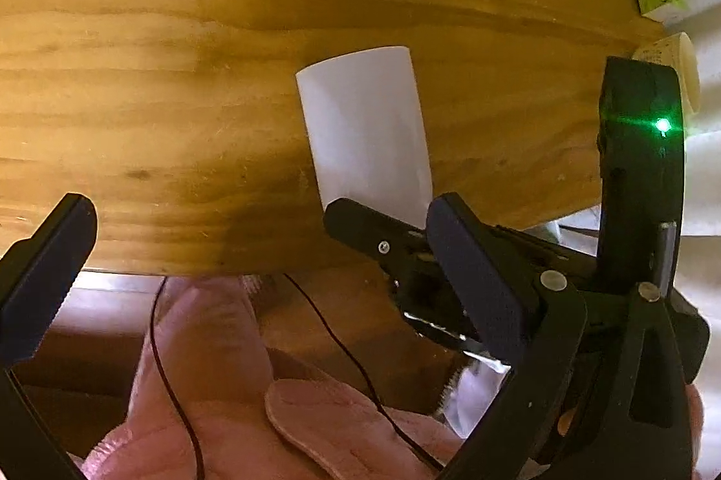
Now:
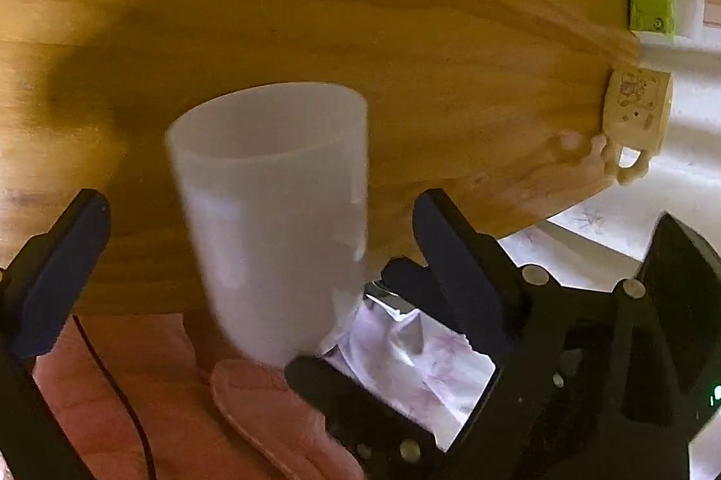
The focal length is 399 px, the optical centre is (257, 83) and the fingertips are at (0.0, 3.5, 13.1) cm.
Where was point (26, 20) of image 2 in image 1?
[140, 57]
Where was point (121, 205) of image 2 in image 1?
[218, 176]
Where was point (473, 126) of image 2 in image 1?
[484, 114]
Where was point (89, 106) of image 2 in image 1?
[188, 108]
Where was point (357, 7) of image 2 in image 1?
[357, 32]
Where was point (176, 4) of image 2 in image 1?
[235, 42]
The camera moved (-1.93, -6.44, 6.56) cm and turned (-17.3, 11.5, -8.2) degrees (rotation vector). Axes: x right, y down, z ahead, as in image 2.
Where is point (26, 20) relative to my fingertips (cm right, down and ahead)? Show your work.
Same point in image 1: (140, 57)
Lens distortion: large, but it has little effect on this depth
Without the rotation = (140, 57) rotated by (17.3, -11.5, 8.2) degrees = (48, -105)
Parallax in y = -105 - 20 = -125 px
Pixels from centre = -105 - 83 = -188 px
Depth = (focal length · move down - pixels from centre · move ahead) / parallax = (399 · (-6.44) - (-188) · 6.56) / (-125) = (-2569.56 - (-1233.28)) / (-125) = -1336.28 / (-125) = 10.7 cm
Right of the camera ≈ -7.2 cm
Down from the camera ≈ -1.9 cm
Offset = (right, down, depth) - fingertips = (-7.2, -1.9, 10.7) - (0.0, 3.5, 13.1) = (-7.2, -5.4, -2.4) cm
Between the fingers? no
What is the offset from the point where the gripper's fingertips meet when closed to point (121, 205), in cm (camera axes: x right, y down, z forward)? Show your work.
Same point in image 1: (218, 176)
Lens distortion: small
Without the rotation = (218, 176) rotated by (17.3, -11.5, 8.2) degrees = (131, 43)
Parallax in y = 43 - 205 = -162 px
Pixels from centre = 43 - 83 = -40 px
Depth = (focal length · move down - pixels from centre · move ahead) / parallax = (399 · (-6.44) - (-40) · 6.56) / (-162) = (-2569.56 - (-262.4)) / (-162) = -2307.16 / (-162) = 14.2 cm
Right of the camera ≈ -5.3 cm
Down from the camera ≈ 4.7 cm
Offset = (right, down, depth) - fingertips = (-5.3, 4.7, 14.2) - (0.0, 3.5, 13.1) = (-5.3, 1.2, 1.1) cm
Between the fingers? no
